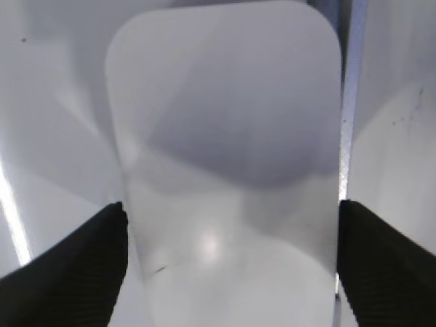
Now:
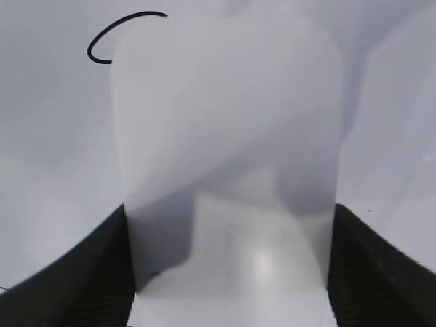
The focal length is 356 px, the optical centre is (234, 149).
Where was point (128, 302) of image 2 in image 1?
on the gripper
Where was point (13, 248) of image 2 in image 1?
out of view
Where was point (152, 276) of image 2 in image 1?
moved
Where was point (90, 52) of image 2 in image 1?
out of view
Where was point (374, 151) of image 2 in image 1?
out of view
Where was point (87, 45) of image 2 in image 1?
out of view
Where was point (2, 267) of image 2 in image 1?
out of view
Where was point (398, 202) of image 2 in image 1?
[115, 10]
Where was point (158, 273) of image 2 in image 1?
moved
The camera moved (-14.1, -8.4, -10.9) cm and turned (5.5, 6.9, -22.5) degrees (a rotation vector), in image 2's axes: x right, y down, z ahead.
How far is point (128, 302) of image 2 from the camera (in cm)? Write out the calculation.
Match in image 1: it moves with the camera, so can't triangulate
Depth by eye: about 10.2 cm
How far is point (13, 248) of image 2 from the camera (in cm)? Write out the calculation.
Match in image 1: out of view, so can't triangulate
Depth by eye: about 23.3 cm
